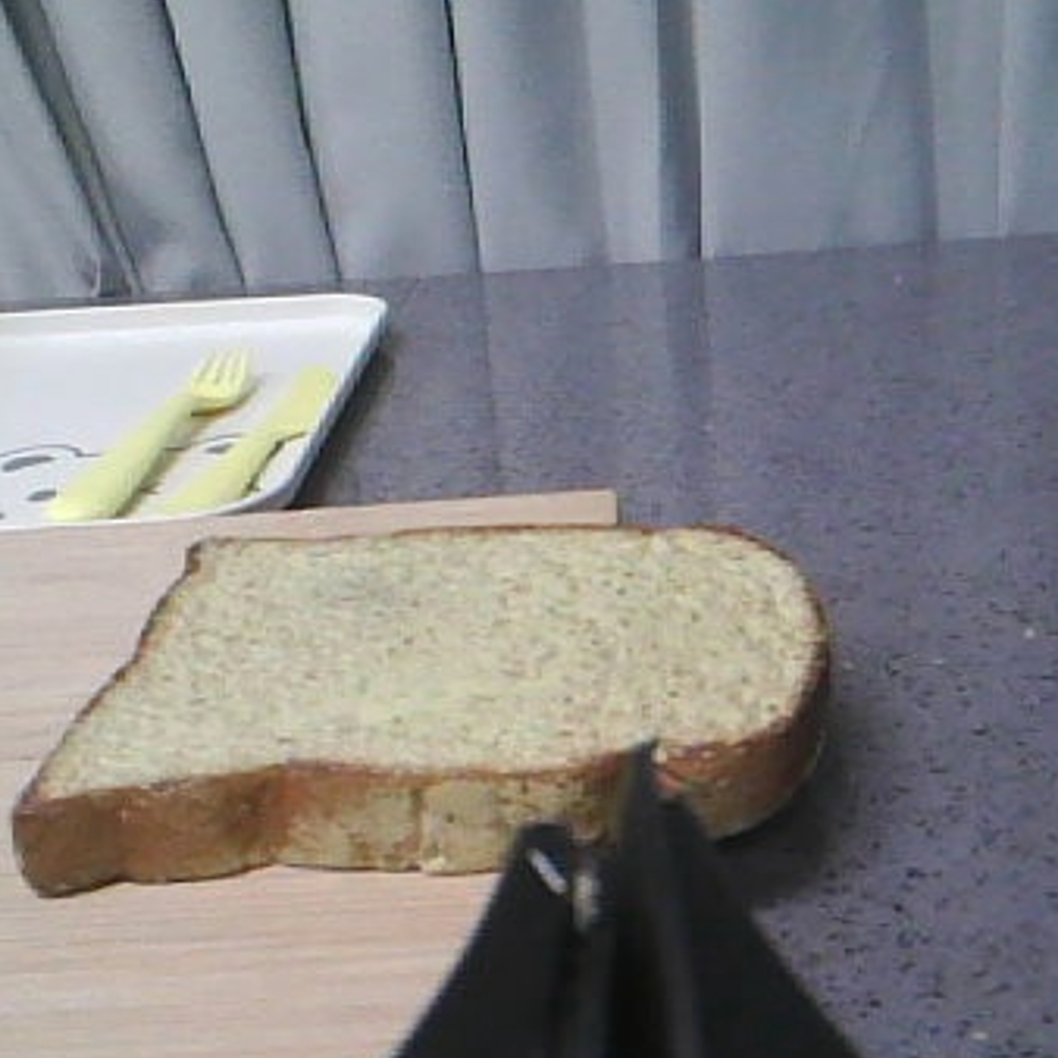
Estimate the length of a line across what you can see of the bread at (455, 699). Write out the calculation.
True size ≈ 14.0 cm
Endpoints: (73, 720), (826, 680)
Size in pixels = sqrt((826 - 73)^2 + (720 - 680)^2) = 754 px
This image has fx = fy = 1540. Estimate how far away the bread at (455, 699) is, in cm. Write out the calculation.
Distance from the camera = focal length * true size / size in pixels = 1540 * 14.0 / 754 = 28.6 cm
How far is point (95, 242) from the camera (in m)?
0.770
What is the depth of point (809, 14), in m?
0.715
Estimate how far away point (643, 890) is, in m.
0.099
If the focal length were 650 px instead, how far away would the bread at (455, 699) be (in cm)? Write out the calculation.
Distance from the camera = focal length * true size / size in pixels = 650 * 14.0 / 754 = 12.1 cm
